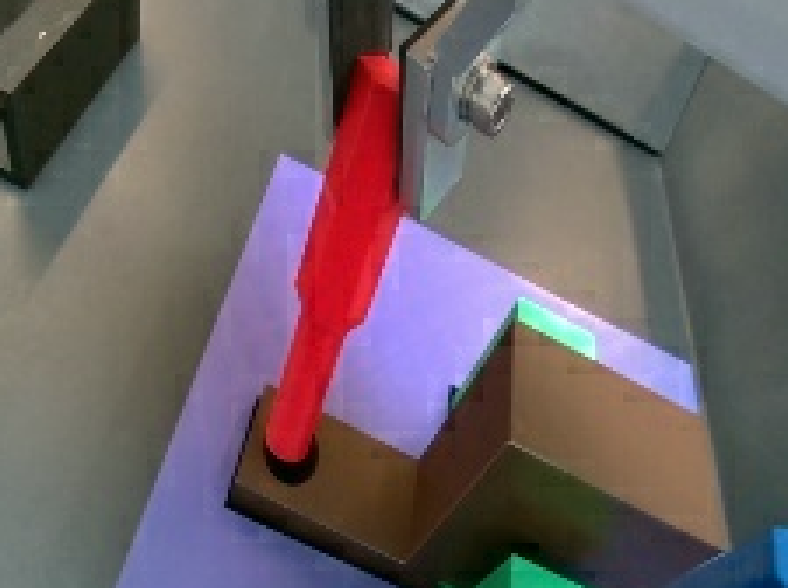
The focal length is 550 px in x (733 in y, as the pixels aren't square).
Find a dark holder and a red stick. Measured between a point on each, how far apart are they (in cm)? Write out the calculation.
Dark holder: at (5, 29), depth ≈ 31.4 cm
Red stick: at (358, 215), depth ≈ 14.9 cm
Gap in the image plane ≈ 22.6 cm
Depth gap = 31.4 − 14.9 = 16.5 cm
Distance = √(gap in the image plane² + depth gap²) = √(22.6² + 16.5²) = 28.0 cm
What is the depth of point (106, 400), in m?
0.24
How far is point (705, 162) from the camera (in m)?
0.43
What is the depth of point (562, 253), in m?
0.38
